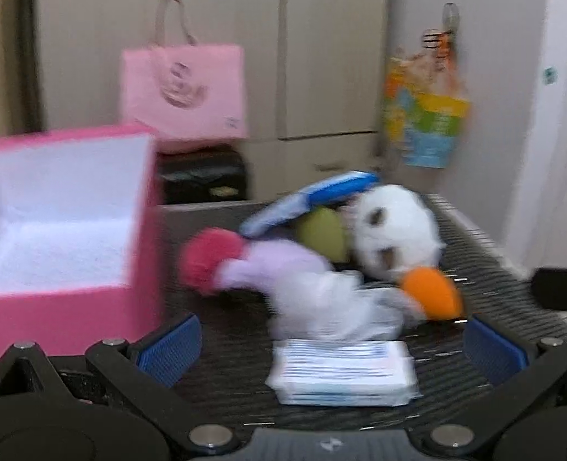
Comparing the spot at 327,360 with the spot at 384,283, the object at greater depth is the spot at 384,283.
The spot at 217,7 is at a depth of 100.4cm.
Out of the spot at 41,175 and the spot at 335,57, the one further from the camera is the spot at 335,57.
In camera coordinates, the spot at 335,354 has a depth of 26.0cm.
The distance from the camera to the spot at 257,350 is 29.4cm.
